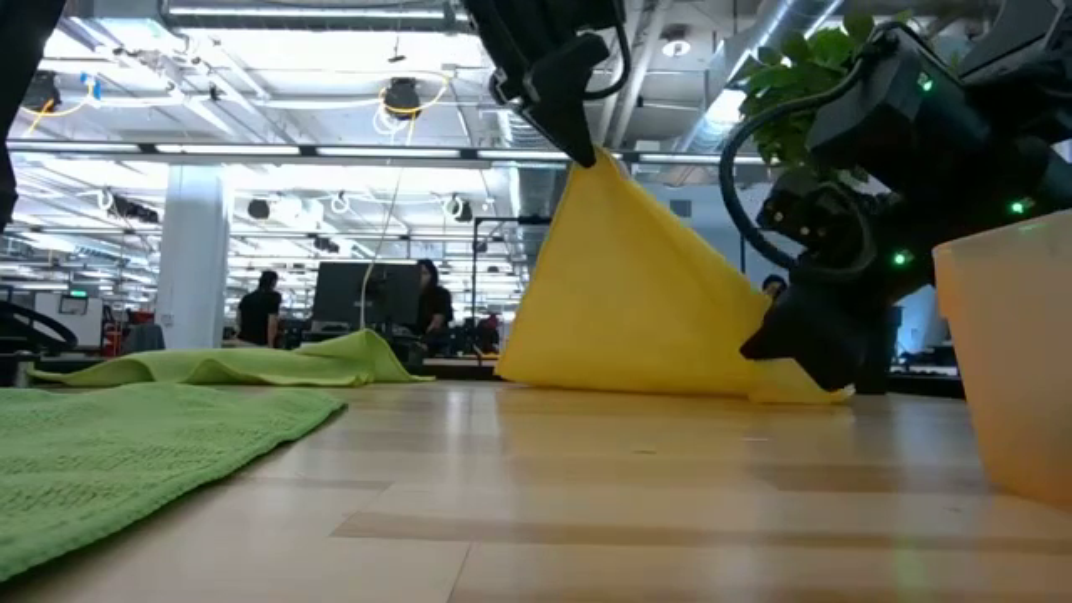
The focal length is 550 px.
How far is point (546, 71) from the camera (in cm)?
35.0
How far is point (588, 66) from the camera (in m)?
0.35
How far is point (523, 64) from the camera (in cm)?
36.3
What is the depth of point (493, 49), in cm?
41.2
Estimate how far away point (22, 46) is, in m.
0.39
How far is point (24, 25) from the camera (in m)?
0.39
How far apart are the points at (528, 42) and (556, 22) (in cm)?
2.5
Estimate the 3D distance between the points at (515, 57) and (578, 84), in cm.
5.1
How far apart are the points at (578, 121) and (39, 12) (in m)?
0.40
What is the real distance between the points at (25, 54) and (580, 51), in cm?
40.0
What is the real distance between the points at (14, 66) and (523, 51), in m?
0.36
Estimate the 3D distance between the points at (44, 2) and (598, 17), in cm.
40.4
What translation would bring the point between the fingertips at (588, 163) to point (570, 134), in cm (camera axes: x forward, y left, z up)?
-2.4, 1.7, 1.7
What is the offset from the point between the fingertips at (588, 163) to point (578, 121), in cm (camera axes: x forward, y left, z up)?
-2.7, 1.1, 2.7
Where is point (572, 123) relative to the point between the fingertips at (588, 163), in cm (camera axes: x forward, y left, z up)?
-2.7, 1.6, 2.6
